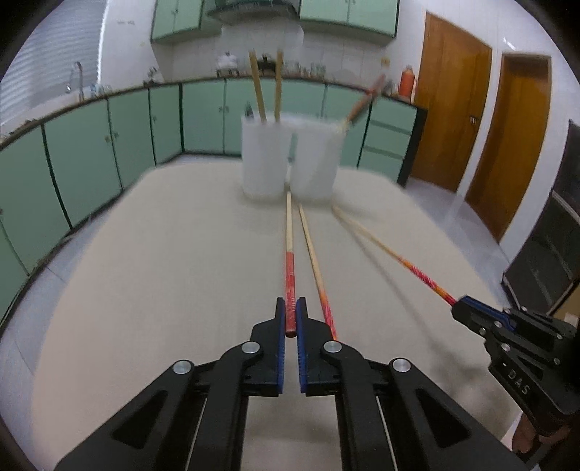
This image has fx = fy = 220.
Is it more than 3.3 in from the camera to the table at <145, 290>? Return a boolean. true
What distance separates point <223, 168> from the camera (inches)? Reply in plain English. The camera is separated from point <223, 168> by 16 in.
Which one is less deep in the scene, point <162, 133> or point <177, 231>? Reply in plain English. Measured from the camera, the closer of point <162, 133> and point <177, 231> is point <177, 231>.
